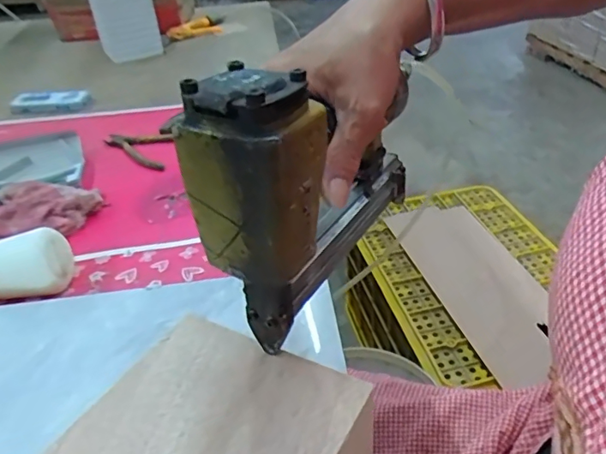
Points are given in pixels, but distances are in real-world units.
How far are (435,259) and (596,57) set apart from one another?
1990mm

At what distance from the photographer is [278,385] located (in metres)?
0.32

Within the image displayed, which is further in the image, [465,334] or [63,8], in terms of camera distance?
[63,8]

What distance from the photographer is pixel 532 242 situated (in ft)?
3.76

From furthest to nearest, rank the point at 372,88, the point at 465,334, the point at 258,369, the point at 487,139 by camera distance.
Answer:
the point at 487,139
the point at 465,334
the point at 258,369
the point at 372,88

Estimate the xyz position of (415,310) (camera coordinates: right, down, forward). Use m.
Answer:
(0.219, 0.163, 1.016)

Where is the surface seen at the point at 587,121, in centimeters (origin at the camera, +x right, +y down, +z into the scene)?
(132.5, -49.3, 238.2)

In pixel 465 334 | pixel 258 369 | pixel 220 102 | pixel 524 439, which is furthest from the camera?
pixel 465 334

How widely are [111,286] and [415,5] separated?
1.325 feet

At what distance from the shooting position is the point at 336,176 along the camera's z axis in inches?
11.89

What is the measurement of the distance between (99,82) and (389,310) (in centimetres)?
73.6

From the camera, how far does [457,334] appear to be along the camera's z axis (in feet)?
3.11

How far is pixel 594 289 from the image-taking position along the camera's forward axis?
0.22m

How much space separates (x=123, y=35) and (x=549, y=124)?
6.405 ft

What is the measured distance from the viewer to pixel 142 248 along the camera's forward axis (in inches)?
23.43

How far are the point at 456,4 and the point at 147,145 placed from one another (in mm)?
588

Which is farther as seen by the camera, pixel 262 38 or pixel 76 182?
pixel 262 38

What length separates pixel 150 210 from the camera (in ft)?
2.18

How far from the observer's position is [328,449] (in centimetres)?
27.9

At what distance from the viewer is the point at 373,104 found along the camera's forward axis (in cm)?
29.7

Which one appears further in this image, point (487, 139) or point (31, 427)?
point (487, 139)

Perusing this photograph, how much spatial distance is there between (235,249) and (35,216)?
458 millimetres

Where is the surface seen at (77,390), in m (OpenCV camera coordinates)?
(-0.176, 0.128, 0.426)
